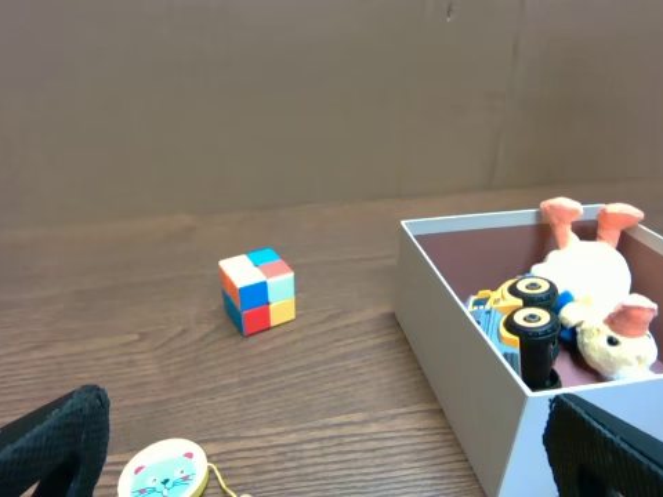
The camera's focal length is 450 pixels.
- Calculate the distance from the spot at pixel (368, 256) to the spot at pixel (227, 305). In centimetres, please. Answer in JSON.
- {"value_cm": 17.4}
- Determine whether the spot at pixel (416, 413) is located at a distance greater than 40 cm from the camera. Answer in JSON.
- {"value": false}
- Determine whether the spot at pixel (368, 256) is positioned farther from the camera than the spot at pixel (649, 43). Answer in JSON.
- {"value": false}
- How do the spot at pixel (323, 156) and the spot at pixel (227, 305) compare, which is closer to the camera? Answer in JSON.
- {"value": "spot at pixel (227, 305)"}
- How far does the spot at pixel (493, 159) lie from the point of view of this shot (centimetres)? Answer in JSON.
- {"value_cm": 65.1}
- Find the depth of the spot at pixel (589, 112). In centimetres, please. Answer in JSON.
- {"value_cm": 64.4}
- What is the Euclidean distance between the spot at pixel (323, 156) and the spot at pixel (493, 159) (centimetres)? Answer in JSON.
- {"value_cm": 25.1}
